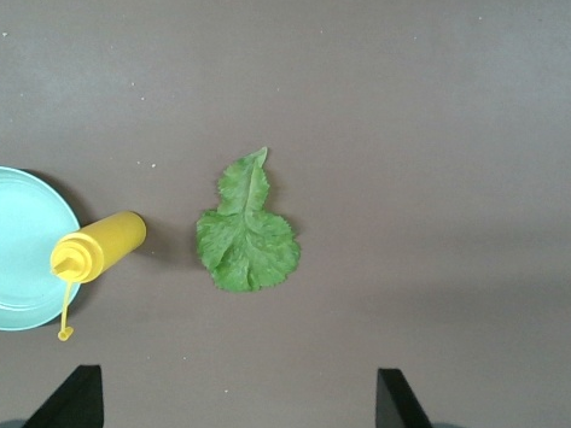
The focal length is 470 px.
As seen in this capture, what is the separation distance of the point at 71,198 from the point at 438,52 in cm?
45.4

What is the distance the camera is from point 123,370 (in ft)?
1.925

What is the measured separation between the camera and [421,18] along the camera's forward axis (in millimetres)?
509

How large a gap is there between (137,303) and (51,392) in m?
0.171

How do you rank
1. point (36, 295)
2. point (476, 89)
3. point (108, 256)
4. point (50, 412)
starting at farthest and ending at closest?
point (36, 295)
point (476, 89)
point (108, 256)
point (50, 412)

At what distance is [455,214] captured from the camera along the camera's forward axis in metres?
0.544

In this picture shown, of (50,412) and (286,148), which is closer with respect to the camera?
(50,412)

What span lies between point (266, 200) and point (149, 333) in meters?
0.223

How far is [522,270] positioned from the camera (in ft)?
1.816

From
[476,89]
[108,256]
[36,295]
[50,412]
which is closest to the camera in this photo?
[50,412]

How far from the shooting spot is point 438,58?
0.515 metres

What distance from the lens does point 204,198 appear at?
54.7 centimetres

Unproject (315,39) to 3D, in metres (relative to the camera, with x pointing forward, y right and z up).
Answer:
(0.514, 0.033, 0.194)

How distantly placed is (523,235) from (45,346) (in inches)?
23.61

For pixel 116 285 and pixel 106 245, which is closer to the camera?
pixel 106 245

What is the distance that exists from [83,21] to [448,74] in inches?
16.21

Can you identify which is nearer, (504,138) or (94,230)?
(94,230)

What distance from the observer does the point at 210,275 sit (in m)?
0.564

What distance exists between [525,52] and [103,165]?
1.619 ft

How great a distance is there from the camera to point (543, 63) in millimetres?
514

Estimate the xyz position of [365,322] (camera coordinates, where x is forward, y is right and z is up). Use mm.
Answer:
(568, 96, -131)

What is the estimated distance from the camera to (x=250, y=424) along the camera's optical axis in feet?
1.954

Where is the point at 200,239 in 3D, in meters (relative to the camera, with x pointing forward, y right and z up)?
(0.540, -0.098, -0.029)
